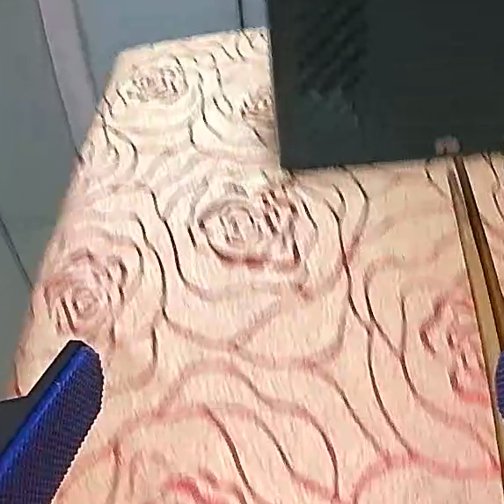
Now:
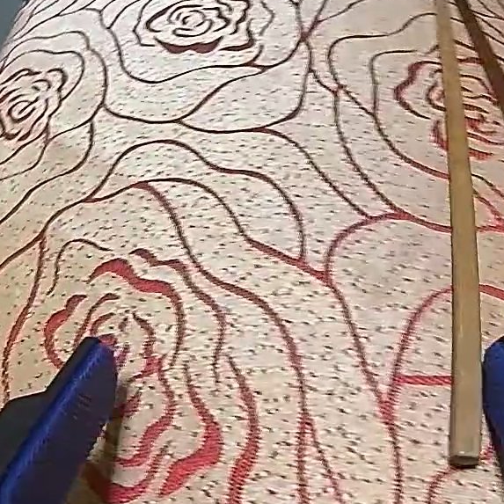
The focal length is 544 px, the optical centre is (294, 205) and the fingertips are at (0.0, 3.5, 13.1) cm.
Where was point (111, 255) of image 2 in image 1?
[179, 473]
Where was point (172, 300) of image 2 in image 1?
out of view
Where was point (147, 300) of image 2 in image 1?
out of view
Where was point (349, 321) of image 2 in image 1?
out of view
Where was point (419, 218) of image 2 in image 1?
[430, 461]
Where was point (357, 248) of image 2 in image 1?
[379, 486]
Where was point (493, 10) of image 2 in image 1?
out of view
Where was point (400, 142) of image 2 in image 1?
[421, 385]
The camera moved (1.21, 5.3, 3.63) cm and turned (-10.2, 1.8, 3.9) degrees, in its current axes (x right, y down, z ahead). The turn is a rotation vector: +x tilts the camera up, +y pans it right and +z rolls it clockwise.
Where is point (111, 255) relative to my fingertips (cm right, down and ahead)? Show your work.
In image 1: (179, 473)
Lens distortion: too large to triangulate
Depth by eye ≈ 15.6 cm
Right of the camera ≈ -5.5 cm
Down from the camera ≈ 1.5 cm
From the fingertips = (right, down, depth) − fingertips = (-5.5, 1.5, 15.6) − (0.0, 3.5, 13.1) = (-5.5, -2.0, 2.5) cm
Between the fingers? no
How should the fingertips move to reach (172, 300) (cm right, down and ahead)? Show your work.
In image 1: out of view, so can't triangulate
Depth by eye ≈ 14.3 cm
Right of the camera = (x − centre x) × depth / focal length = (172 − 294) × 14.3 / 544 = -3.2 cm
Down from the camera = (y − centre y) × depth / focal length = (300 − 205) × 14.3 / 544 = 2.5 cm
From the fingertips = (right, down, depth) − fingertips = (-3.2, 2.5, 14.3) − (0.0, 3.5, 13.1) = (-3.2, -1.0, 1.2) cm
Between the fingers? maybe
